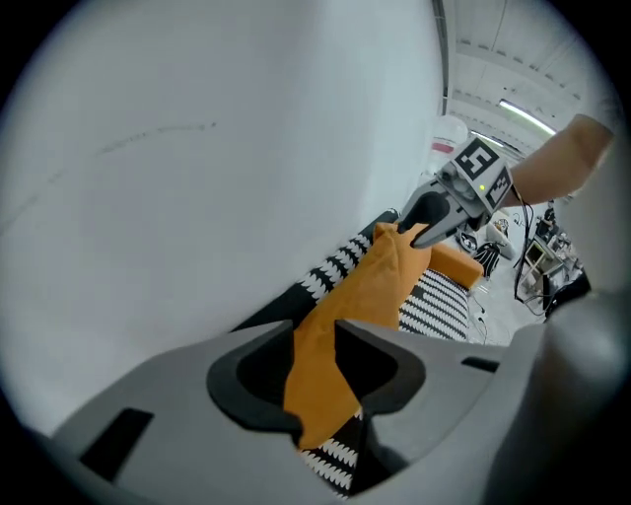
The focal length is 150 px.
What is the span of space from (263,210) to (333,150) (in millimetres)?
177

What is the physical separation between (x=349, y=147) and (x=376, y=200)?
339 mm

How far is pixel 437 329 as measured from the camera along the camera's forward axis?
480mm

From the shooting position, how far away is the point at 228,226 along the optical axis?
169 mm

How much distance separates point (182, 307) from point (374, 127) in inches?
21.55

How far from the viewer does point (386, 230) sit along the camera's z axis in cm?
42.9

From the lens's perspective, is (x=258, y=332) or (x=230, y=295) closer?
(x=258, y=332)

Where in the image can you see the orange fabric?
(321,365)

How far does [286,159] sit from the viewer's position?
0.611 feet

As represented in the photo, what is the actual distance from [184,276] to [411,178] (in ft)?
4.757

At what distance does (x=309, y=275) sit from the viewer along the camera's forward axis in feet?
1.181

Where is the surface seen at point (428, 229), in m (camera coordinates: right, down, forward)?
(0.176, -0.033, 0.195)

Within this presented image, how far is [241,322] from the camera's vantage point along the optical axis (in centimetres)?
26.0

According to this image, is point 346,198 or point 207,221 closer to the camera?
point 207,221

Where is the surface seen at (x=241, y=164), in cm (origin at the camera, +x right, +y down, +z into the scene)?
(-8.3, -9.8, 14.5)

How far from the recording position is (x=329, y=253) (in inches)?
16.98

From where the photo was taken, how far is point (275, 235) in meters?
0.240
